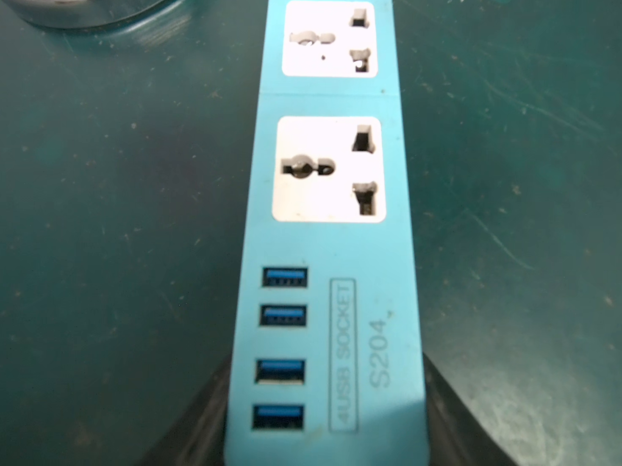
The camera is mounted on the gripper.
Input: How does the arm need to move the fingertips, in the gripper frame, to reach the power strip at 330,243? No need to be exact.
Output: The power strip at 330,243 is 0.00 m to the right, 0.04 m up and 0.01 m forward.
